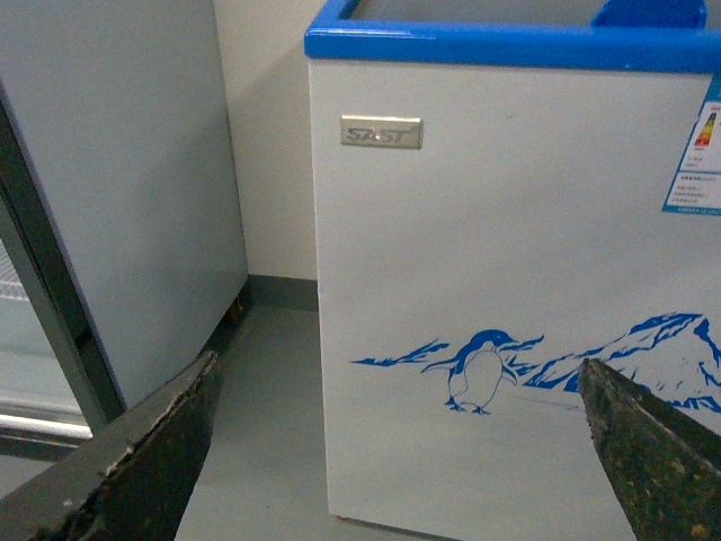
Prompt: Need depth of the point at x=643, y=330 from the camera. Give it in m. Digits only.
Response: 0.437

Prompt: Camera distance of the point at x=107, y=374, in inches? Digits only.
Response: 26.5

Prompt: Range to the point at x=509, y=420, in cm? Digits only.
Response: 53.2

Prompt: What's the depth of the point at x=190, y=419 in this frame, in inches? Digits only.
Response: 3.3

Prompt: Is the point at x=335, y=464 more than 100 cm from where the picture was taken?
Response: no

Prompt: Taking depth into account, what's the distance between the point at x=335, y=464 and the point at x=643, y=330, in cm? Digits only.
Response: 42.5

